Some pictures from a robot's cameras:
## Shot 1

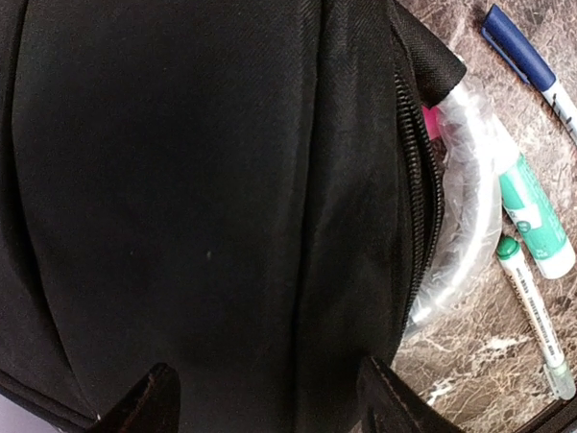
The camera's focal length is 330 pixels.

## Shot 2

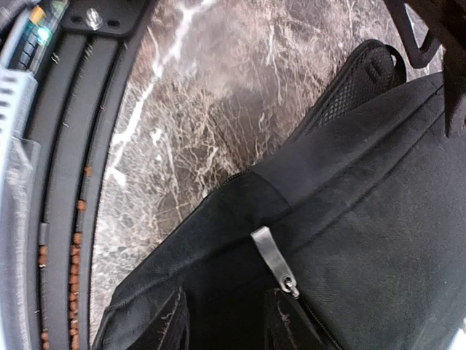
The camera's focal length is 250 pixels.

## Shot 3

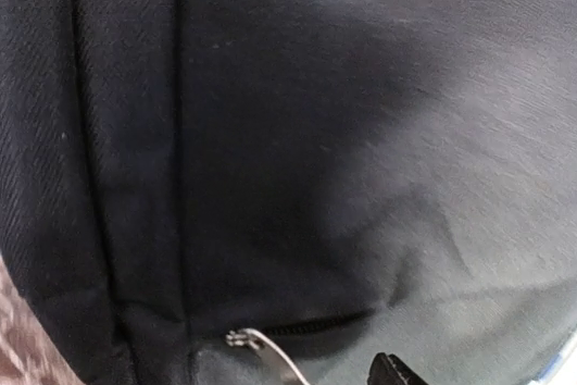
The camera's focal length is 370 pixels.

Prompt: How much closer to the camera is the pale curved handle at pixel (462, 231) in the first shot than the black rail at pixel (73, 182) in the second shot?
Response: 2.3 in

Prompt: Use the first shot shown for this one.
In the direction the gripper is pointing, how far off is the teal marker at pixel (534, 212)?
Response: 1.2 in

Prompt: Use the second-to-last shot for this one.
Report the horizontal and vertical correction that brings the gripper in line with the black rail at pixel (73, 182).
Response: Left by 4.5 in / up by 0.5 in

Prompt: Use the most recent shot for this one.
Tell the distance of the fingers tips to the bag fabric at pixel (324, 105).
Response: 3.3 in

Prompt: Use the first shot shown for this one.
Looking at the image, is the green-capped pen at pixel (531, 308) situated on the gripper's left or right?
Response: Right

